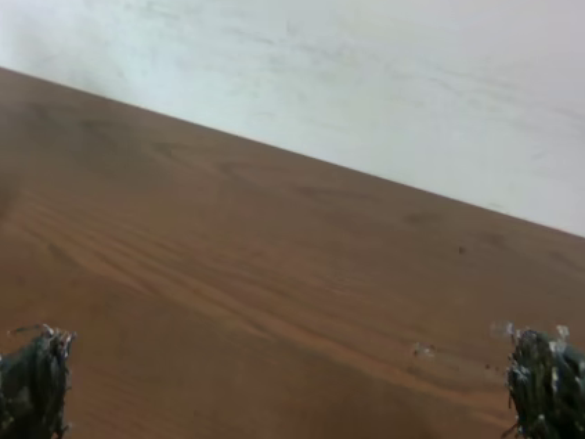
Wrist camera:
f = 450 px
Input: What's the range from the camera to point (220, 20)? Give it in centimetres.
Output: The depth is 56 cm.
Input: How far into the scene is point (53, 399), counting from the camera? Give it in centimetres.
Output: About 9 cm.
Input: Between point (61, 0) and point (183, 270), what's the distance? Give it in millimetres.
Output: Around 487 mm, point to point.
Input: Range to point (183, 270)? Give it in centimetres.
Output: It's 37 cm away.
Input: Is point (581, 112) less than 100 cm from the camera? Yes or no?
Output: yes
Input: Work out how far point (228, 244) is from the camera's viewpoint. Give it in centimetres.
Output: I'd estimate 42 cm.
